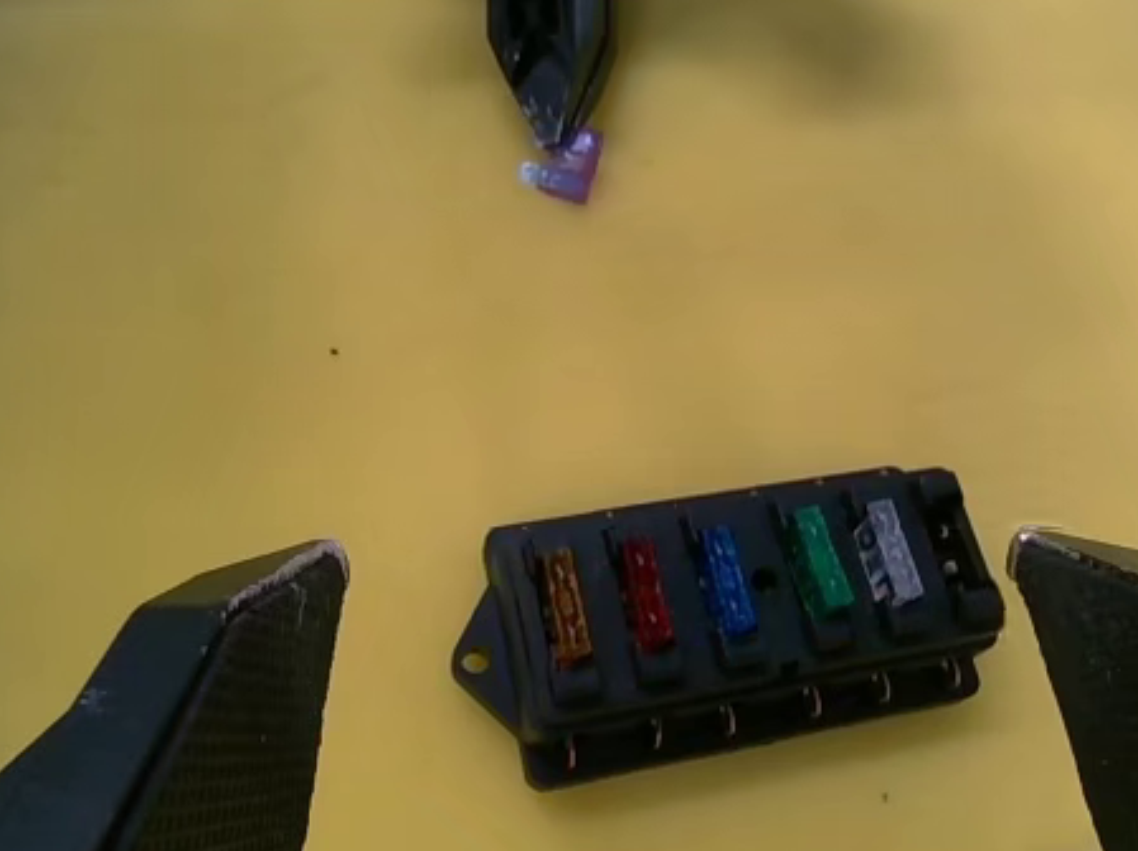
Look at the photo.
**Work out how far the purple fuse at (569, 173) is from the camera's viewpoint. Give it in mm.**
It's about 238 millimetres away.

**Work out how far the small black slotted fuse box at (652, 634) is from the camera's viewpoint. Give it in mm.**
It's about 165 millimetres away.

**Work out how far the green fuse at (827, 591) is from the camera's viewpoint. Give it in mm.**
It's about 171 millimetres away.

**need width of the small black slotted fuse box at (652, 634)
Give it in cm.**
I'd estimate 4.6 centimetres.

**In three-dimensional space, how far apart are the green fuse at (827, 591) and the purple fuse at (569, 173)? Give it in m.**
Close to 0.123 metres.

